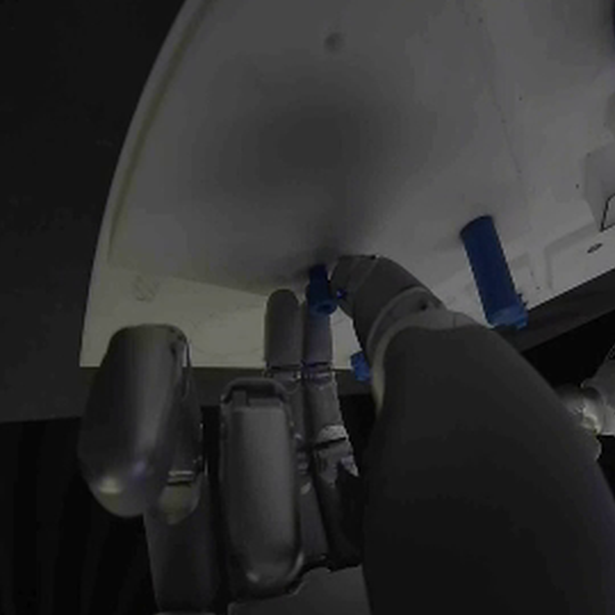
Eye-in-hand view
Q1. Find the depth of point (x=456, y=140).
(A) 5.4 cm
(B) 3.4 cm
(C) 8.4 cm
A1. C

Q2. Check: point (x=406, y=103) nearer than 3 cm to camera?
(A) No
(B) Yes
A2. A

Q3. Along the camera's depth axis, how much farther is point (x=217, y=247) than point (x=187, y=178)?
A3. 2.3 cm.

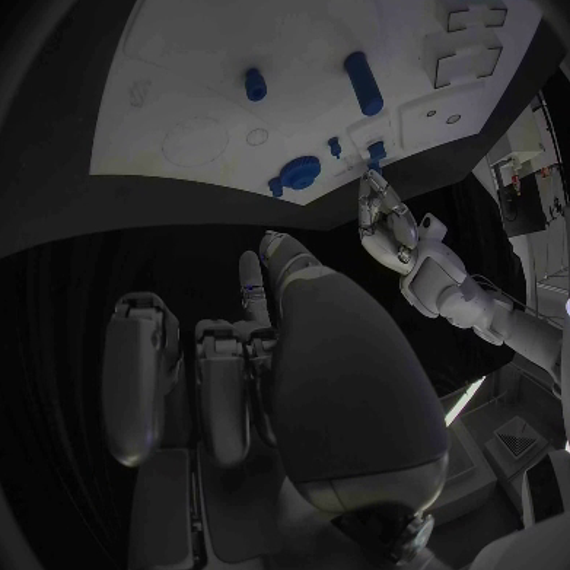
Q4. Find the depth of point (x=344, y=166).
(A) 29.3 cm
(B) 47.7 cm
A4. A

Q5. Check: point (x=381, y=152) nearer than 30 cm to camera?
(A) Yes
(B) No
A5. A

